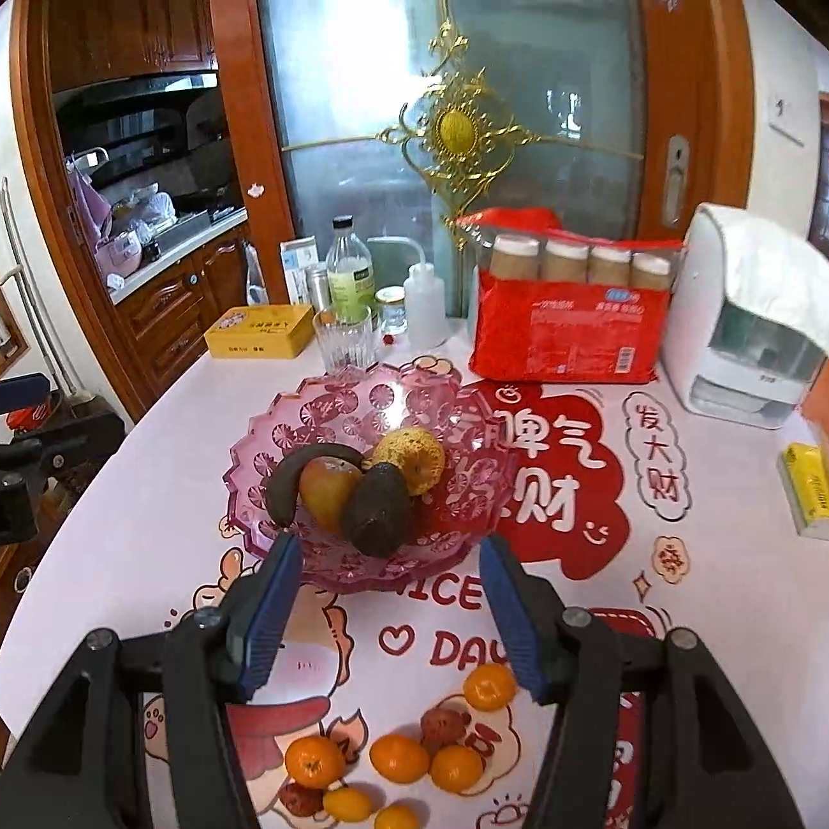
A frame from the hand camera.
**Question:** I'm wondering how far the dark avocado at column 380, row 507 is from the yellow box at column 266, row 332. No need to be exact.
**Answer:** Straight line: 404 millimetres.

**Question:** What does the dark avocado at column 380, row 507 measure across? No need to be exact.
**Answer:** About 56 millimetres.

**Question:** For my depth test, please say which of the dark avocado at column 380, row 507 and the yellow box at column 266, row 332 is the farther object.
**Answer:** The yellow box, it's more distant.

